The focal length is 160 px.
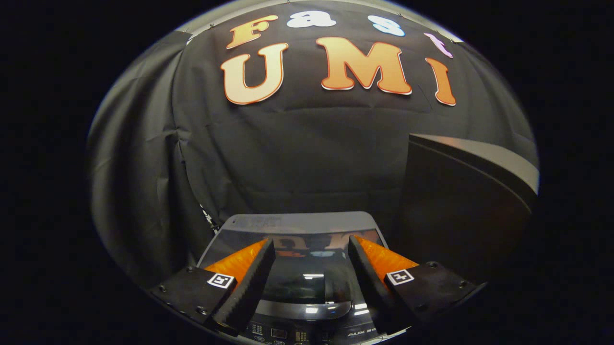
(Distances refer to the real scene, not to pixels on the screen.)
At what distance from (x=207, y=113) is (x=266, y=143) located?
1.230ft

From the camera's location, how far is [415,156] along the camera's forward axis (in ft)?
0.761

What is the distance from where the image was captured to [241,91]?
51.2 centimetres

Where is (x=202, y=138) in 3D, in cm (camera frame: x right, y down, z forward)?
(-52.5, -22.4, 60.8)

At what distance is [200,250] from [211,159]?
0.644 meters

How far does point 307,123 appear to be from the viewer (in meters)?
0.543

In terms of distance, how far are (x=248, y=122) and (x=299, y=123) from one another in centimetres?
21.5

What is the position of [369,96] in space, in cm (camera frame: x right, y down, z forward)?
(21.4, -34.8, 47.2)

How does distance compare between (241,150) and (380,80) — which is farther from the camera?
(241,150)

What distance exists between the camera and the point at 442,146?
148 mm

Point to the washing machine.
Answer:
(297, 225)

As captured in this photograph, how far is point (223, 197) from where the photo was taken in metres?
0.744

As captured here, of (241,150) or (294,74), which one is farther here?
(241,150)

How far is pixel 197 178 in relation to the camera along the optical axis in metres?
0.638

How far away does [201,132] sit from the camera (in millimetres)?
596

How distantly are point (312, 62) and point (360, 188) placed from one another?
61.7 cm

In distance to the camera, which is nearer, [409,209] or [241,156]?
[409,209]

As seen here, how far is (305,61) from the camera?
436 mm
